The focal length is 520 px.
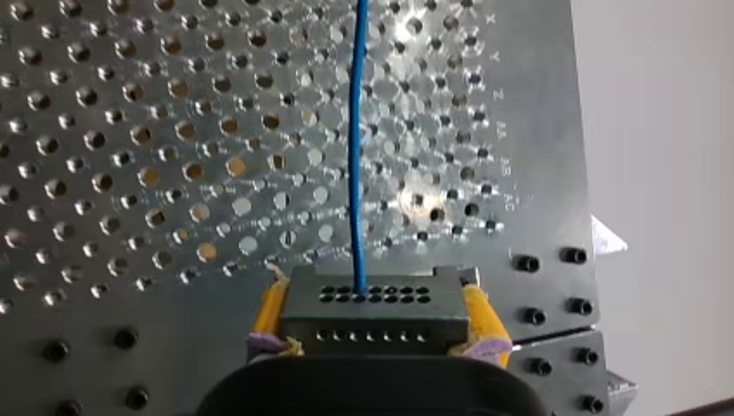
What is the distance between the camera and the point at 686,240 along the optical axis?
0.346 metres

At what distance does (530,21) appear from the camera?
0.931ft

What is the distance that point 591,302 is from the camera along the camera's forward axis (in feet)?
0.977

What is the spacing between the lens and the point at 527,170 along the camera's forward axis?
0.946ft

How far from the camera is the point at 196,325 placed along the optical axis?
255mm

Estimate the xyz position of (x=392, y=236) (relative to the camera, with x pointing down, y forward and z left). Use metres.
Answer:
(0.007, 0.274, -0.012)

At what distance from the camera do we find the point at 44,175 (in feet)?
0.778

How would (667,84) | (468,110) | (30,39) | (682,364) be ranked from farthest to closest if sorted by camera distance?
(682,364) > (667,84) > (468,110) > (30,39)

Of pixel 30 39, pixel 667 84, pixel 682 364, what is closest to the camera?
pixel 30 39

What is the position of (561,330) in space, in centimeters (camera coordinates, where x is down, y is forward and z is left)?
(6.1, 29.9, -11.0)

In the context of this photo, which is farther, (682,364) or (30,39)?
(682,364)

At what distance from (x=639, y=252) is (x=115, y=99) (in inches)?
12.54

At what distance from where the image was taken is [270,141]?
25.8 centimetres

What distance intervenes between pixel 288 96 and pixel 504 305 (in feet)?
0.532

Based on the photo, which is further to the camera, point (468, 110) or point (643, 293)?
point (643, 293)

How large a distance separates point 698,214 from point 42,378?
39.1 centimetres

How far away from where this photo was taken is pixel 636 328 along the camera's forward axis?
34.7cm

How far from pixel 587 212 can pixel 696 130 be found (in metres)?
0.111

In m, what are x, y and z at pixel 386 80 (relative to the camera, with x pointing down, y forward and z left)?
(-0.073, 0.269, -0.009)

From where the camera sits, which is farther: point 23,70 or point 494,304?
point 494,304

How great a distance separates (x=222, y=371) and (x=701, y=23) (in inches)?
14.01

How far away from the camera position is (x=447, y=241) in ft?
0.920

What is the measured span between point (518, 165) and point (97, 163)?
212 millimetres
